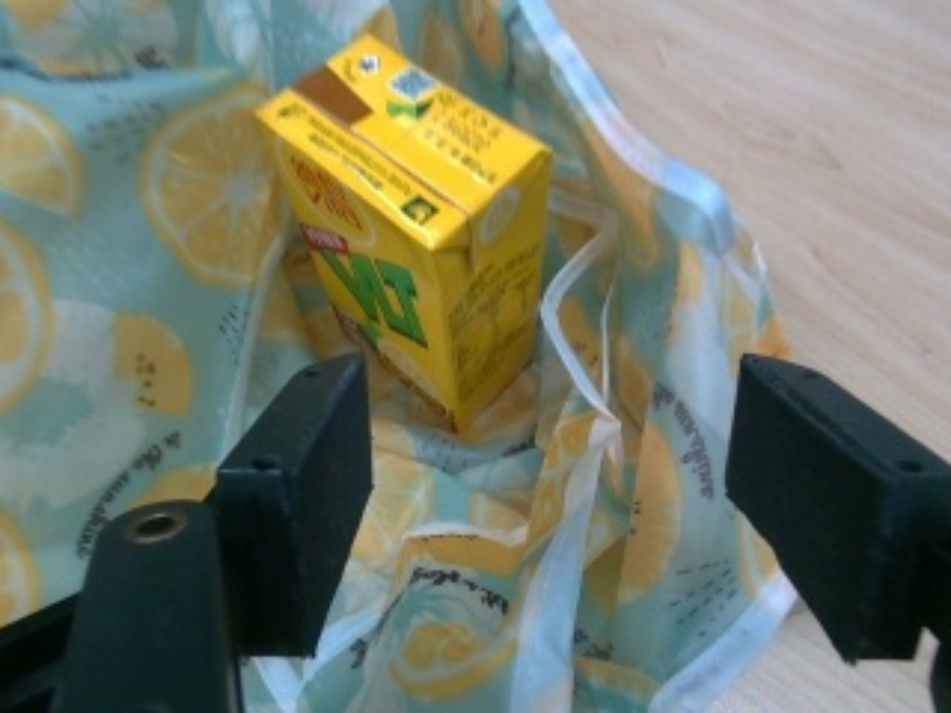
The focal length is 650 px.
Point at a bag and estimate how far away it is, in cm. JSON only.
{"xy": [114, 331], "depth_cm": 15.0}
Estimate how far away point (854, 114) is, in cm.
30.6
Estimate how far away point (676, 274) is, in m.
0.158
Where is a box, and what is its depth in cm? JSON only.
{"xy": [414, 176], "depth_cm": 14.5}
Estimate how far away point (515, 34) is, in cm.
20.1
